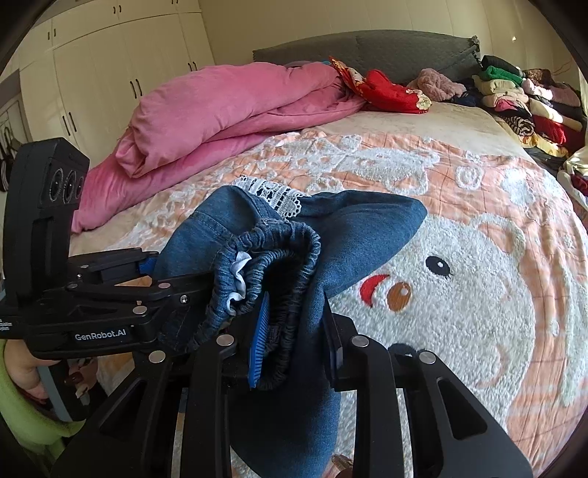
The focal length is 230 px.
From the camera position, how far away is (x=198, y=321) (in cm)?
11.5

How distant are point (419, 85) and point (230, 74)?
1.335 m

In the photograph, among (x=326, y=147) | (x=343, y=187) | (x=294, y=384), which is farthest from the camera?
(x=326, y=147)

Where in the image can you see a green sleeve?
(24, 418)

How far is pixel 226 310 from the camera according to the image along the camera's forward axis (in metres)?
0.104

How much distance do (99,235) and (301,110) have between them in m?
0.768

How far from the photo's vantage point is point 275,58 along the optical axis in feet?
5.550

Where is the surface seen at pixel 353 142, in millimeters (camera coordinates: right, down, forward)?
(144, -233, 478)

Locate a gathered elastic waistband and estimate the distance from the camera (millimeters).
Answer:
(279, 239), 122 millimeters

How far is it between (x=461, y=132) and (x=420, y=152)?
0.363 m

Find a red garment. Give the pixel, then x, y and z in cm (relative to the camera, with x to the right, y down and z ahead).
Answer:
(390, 92), at (41.0, -62.2, 72.2)

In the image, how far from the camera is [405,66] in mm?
1212

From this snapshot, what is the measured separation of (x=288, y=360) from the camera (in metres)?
0.097

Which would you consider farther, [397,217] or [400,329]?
[400,329]

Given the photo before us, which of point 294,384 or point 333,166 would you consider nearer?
point 294,384

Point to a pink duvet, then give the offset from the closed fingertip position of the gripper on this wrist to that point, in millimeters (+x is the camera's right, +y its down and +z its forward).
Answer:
(228, 114), offset (-162, -360, 363)

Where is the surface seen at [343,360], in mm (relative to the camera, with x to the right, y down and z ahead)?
(18, 42, 70)

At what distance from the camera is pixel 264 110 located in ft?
1.936

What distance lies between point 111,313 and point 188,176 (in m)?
0.607

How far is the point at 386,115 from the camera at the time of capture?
29.59 inches

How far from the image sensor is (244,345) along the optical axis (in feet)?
0.248
